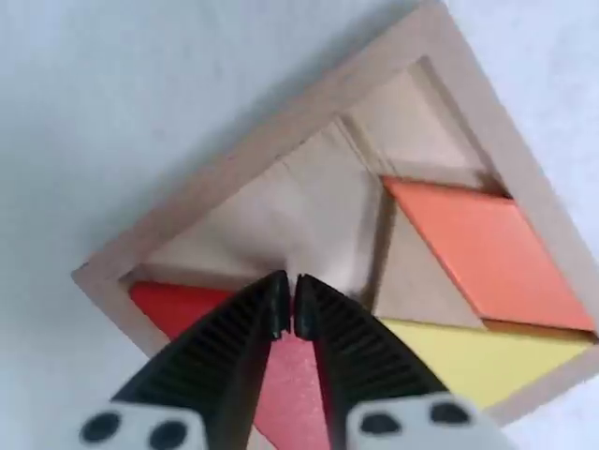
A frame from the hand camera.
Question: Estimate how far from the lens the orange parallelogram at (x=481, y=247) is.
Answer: I'd say 4.5 inches.

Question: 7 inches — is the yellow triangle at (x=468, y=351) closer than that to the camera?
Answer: yes

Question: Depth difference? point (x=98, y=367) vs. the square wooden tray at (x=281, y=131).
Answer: Roughly 1.1 inches.

